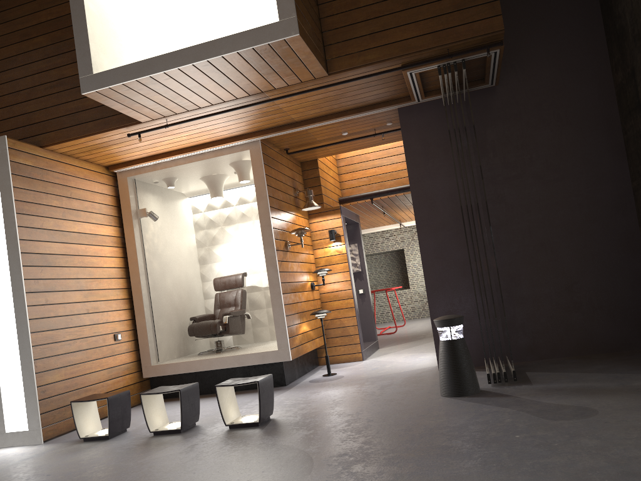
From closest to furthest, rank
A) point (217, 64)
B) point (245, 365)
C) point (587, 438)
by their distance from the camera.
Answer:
point (587, 438)
point (217, 64)
point (245, 365)

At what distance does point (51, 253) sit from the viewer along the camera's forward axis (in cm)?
594

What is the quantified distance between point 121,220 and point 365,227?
7.33 meters

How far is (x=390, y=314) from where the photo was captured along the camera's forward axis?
52.1 feet

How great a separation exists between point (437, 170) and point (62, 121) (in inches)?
163

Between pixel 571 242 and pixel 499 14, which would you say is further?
pixel 571 242

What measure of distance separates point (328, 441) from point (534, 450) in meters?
1.44

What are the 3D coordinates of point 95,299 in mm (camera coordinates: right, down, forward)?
(-2638, 368, 6498)

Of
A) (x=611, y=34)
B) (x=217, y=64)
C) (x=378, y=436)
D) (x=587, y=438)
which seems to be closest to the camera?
(x=587, y=438)

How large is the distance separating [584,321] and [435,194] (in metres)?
2.10

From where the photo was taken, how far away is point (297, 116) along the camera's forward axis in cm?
624

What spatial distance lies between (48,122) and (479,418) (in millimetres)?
5283

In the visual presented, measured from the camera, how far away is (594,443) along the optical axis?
308 centimetres

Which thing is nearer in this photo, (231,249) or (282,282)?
(282,282)

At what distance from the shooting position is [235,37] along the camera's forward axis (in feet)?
14.6

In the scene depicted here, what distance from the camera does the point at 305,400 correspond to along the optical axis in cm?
566

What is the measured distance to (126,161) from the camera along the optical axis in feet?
22.9

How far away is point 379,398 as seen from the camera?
17.1 feet

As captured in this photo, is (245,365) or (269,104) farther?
(245,365)

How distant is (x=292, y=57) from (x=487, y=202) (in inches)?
109

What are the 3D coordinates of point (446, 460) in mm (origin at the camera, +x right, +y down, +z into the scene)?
(721, 1096, 3171)

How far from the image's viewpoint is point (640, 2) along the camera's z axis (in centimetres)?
477

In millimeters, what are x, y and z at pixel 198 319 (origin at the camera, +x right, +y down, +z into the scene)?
(-1729, 731, 7873)
